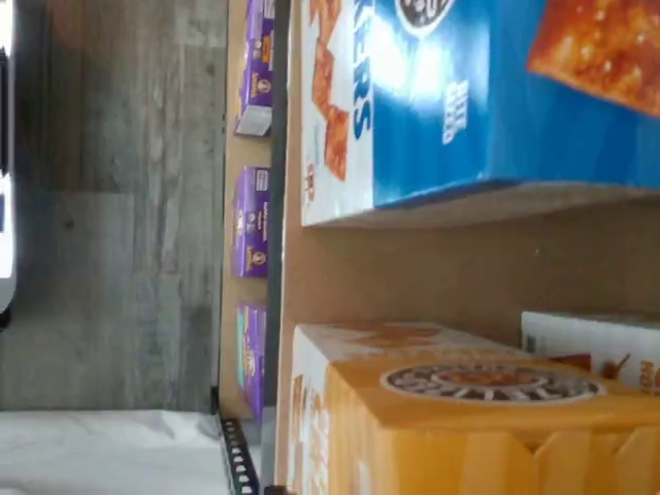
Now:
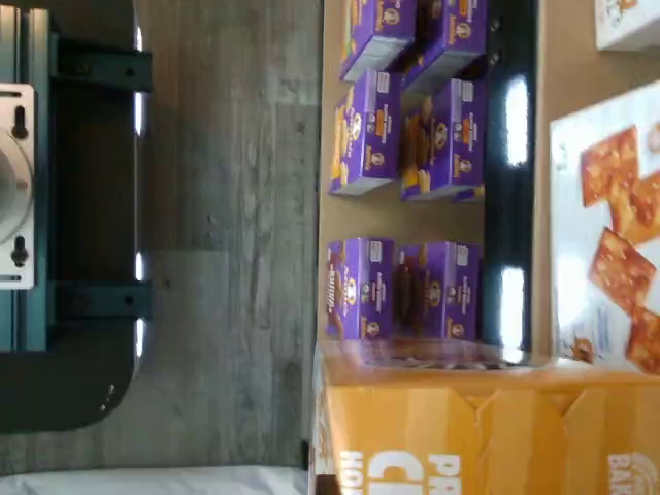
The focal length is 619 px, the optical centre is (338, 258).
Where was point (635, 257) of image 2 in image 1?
[327, 55]
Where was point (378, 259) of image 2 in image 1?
[265, 188]
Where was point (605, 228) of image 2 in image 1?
[317, 39]
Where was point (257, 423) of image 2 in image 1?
[164, 369]
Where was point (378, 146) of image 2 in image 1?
[264, 73]
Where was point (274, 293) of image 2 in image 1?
[183, 238]
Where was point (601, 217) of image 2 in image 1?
[316, 29]
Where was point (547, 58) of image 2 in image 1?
out of view
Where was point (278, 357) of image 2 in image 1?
[187, 303]
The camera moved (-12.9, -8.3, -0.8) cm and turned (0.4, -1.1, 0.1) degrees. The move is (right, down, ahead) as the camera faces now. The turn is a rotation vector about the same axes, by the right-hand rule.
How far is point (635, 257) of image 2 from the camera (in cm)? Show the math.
Same point in image 1: (327, 55)
Lens distortion: small
Without the rotation = (327, 55) rotated by (-0.4, 1.1, -0.1) degrees = (339, 60)
Shift in x = 339 - 635 = -296 px
Pixels from centre = 339 - 338 = 1 px
Depth = (focal length · move right - pixels from centre · move ahead) / shift = (619 · (-12.9) - 1 · (-0.8)) / (-296) = (-7985.1 - (-0.8)) / (-296) = -7984.3 / (-296) = 27.0 cm
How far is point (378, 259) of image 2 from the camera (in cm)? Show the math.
Same point in image 1: (265, 188)
Lens distortion: small
Without the rotation = (265, 188) rotated by (-0.4, 1.1, -0.1) degrees = (277, 193)
Shift in x = 277 - 378 = -101 px
Pixels from centre = 277 - 338 = -61 px
Depth = (focal length · move right - pixels from centre · move ahead) / shift = (619 · (-12.9) - (-61) · (-0.8)) / (-101) = (-7985.1 - 48.8) / (-101) = -8033.9 / (-101) = 79.5 cm
